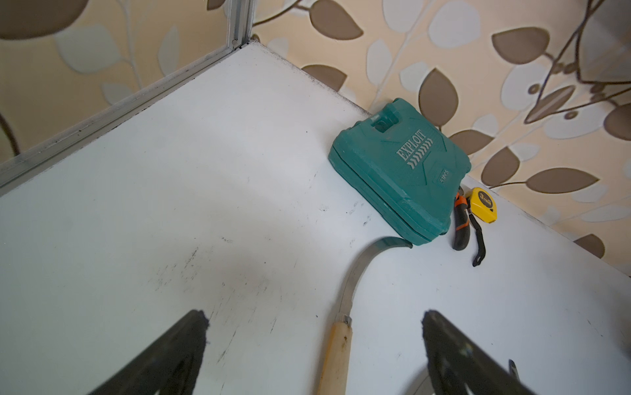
point 379,160 z-depth = 30.9 centimetres
depth at point 476,278 = 34.1 centimetres
point 143,325 range from camera = 17.2 centimetres
point 351,99 camera range = 51.2 centimetres
camera depth of point 515,173 = 50.8 centimetres
